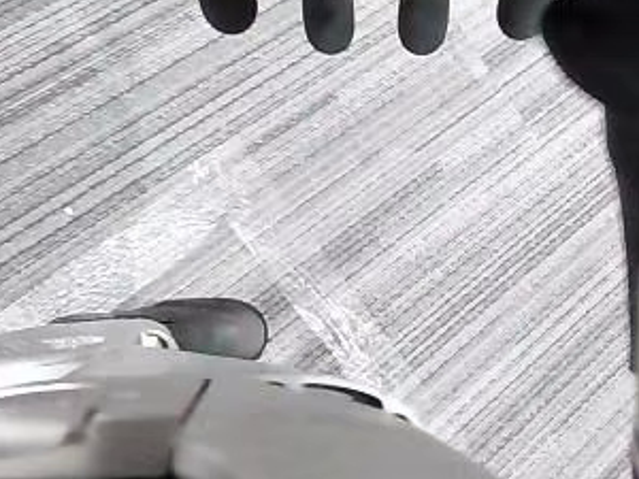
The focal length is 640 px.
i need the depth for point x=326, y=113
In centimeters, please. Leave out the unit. 59.5
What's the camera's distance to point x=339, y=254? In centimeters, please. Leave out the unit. 59.3
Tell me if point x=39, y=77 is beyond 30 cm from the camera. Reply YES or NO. YES
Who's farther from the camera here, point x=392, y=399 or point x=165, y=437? point x=392, y=399
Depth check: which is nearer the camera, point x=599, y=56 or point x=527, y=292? point x=599, y=56
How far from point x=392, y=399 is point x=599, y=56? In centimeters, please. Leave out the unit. 56.1
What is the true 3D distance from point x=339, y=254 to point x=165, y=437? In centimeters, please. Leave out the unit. 42.6
